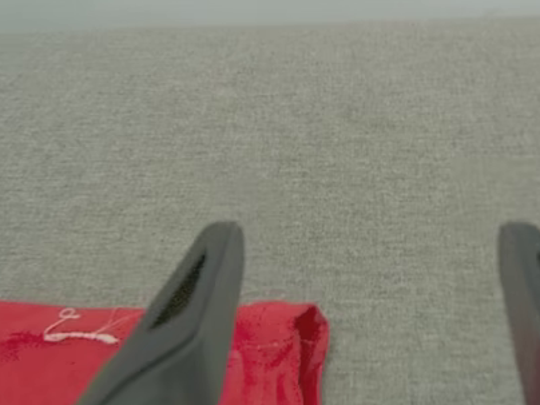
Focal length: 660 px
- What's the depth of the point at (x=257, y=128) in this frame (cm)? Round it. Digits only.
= 30
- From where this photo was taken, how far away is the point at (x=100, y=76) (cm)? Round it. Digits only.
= 35
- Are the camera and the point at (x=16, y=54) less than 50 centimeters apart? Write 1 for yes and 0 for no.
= 1
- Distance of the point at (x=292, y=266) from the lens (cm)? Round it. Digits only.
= 23
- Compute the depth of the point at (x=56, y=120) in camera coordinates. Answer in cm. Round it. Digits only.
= 32
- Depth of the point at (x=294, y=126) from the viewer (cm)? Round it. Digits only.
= 29
